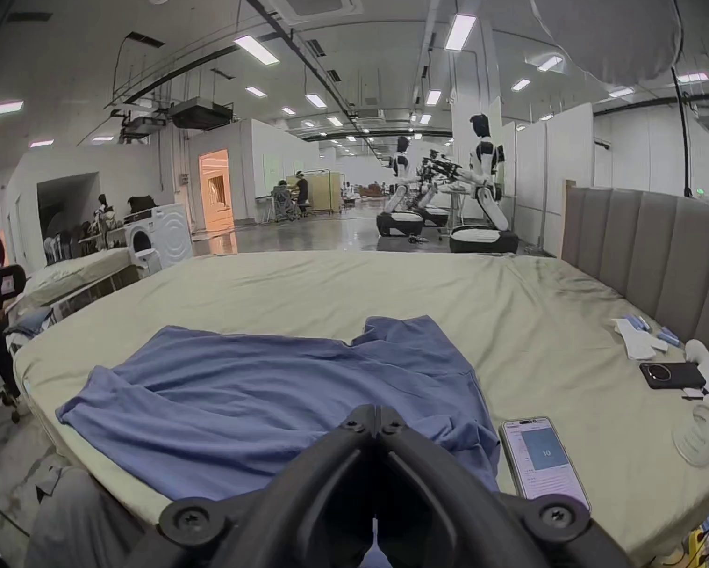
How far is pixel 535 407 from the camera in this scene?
0.281 m

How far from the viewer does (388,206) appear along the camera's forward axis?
4.063 m

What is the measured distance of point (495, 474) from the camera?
202mm

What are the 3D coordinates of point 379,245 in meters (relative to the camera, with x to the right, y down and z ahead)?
(0.359, -0.557, 3.794)

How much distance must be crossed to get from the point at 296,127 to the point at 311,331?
9198 millimetres

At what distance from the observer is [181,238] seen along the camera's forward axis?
2660 millimetres

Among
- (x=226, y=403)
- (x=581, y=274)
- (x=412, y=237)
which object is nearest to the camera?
(x=226, y=403)

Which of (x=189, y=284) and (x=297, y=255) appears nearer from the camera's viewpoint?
(x=189, y=284)

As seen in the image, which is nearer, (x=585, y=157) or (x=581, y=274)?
(x=581, y=274)

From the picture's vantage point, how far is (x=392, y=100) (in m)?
7.522

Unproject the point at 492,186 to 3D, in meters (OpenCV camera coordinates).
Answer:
(1.381, -1.009, 2.354)

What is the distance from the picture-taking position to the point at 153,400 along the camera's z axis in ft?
1.020

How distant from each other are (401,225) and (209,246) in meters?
3.798

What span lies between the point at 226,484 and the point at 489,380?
0.373 m

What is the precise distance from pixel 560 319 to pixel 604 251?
48.9cm

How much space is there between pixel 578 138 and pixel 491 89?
163.63 inches

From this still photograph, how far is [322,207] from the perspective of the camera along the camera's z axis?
7984 mm

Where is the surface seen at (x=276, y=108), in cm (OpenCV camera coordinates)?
(-267.3, -588.9, 751.0)

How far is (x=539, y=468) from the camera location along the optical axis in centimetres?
18.8

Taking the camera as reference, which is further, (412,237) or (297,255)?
(412,237)

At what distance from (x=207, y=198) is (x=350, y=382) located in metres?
8.810

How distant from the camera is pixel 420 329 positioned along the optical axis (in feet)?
1.595

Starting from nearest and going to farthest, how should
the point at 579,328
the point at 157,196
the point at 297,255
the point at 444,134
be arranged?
the point at 579,328 → the point at 297,255 → the point at 157,196 → the point at 444,134
